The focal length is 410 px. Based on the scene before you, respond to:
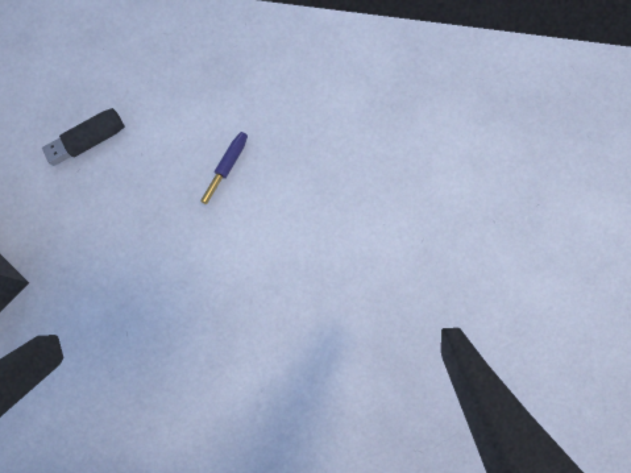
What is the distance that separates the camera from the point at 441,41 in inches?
9.50

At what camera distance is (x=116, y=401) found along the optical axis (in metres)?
0.198

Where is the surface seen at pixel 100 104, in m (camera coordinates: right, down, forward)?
(-0.129, -0.080, 0.256)

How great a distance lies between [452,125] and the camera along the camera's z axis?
0.731 feet

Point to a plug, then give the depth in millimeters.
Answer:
(225,165), 224 millimeters

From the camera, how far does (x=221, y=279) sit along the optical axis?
211 mm

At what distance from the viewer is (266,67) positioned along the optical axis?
0.821 feet

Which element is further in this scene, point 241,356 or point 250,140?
point 250,140

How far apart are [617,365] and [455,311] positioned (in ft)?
0.237

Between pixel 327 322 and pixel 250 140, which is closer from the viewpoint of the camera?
pixel 327 322

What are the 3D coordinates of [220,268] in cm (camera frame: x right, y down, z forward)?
(-4.8, 1.6, 21.3)

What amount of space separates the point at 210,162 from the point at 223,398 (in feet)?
0.407

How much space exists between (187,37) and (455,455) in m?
0.276

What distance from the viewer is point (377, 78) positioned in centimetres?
23.8

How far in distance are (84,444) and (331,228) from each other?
0.498 ft

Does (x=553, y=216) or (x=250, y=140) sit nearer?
(x=553, y=216)

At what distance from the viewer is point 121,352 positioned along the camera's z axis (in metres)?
0.205

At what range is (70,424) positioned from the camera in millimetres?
197
